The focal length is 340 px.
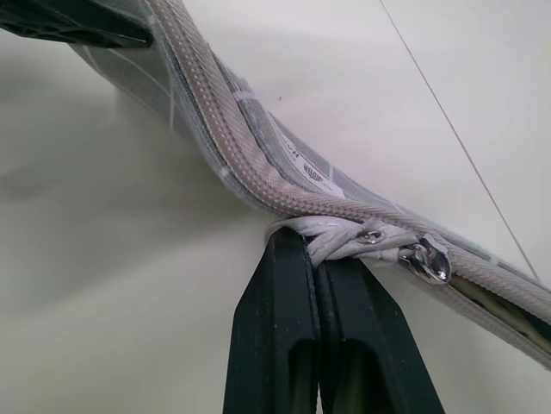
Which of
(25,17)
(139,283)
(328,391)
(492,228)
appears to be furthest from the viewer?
(492,228)

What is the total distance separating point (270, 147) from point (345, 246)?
0.110 ft

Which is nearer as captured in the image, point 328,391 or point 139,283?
point 328,391

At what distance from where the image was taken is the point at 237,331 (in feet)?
0.20

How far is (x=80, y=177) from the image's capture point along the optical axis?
15.6cm

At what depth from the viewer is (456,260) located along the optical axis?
74 millimetres

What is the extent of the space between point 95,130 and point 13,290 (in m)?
0.08

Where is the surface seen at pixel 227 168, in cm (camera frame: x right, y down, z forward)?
(-1.0, -0.9, 8.2)

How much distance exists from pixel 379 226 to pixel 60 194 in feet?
0.46

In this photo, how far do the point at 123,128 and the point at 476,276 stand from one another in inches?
6.22

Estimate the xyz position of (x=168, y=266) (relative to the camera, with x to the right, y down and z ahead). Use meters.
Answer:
(-0.045, 0.026, 0.148)

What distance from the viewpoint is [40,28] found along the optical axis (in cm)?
10.6

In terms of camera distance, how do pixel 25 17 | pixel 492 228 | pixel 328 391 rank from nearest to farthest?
pixel 328 391 → pixel 25 17 → pixel 492 228

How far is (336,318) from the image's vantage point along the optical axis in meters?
0.06

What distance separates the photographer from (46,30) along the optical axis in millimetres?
108

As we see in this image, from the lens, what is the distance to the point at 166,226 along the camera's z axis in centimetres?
15.5

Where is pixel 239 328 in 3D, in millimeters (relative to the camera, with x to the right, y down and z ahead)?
(-6, 22, 62)

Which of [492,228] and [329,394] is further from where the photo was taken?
[492,228]

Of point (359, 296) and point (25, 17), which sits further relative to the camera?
point (25, 17)

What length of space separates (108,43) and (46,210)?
84 mm

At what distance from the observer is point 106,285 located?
5.52 inches

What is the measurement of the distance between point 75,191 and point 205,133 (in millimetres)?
102

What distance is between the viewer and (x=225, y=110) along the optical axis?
0.08 m
